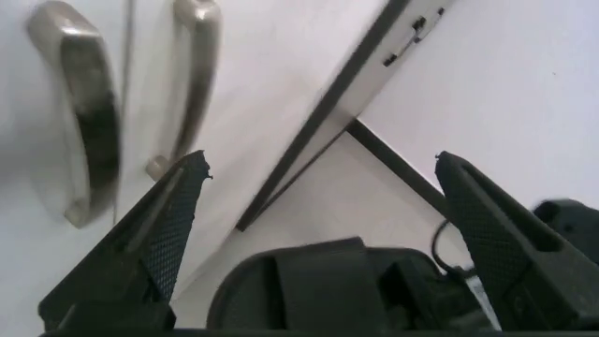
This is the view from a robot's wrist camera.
Prompt: What's the z-distance of the point at column 529, row 280 from the camera? I need it in centimetres.
Response: Approx. 7.4 centimeters

Prompt: What's the z-distance of the point at column 499, row 256 from the camera? I need it in centimetres.
Response: Approx. 8.6 centimeters

Prompt: I want to know how far the point at column 499, row 256 is from the point at column 529, row 280. I need it in centimetres.
Response: Approx. 1.2 centimeters

